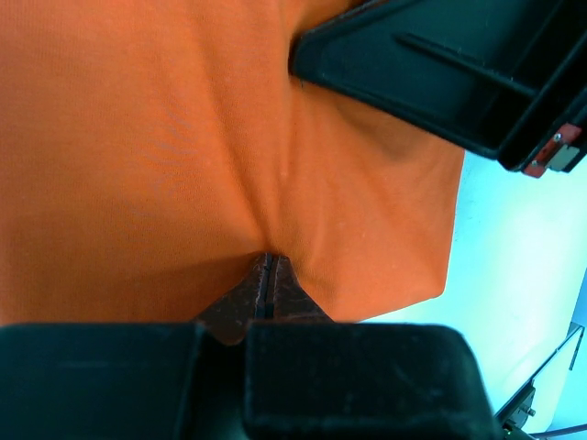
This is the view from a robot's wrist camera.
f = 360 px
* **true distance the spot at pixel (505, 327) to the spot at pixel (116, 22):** 0.423 m
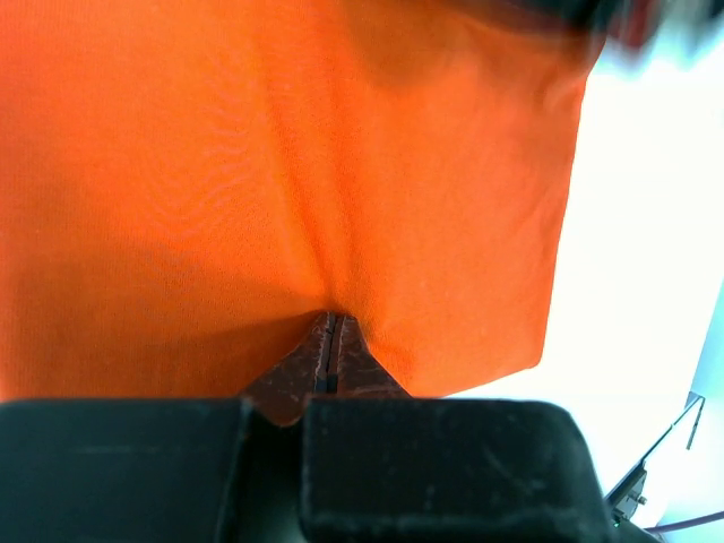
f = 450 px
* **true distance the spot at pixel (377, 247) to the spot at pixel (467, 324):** 0.065 m
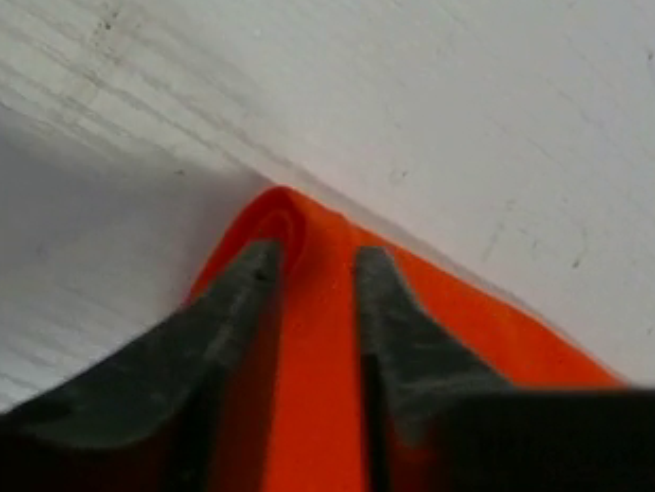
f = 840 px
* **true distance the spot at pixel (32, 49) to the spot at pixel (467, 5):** 0.098 m
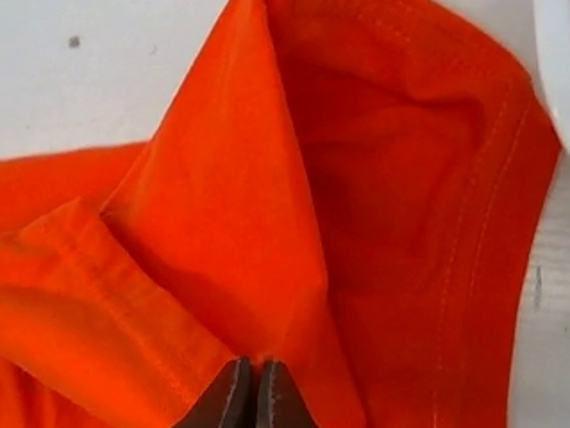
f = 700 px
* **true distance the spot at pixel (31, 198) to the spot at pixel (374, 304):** 0.168 m
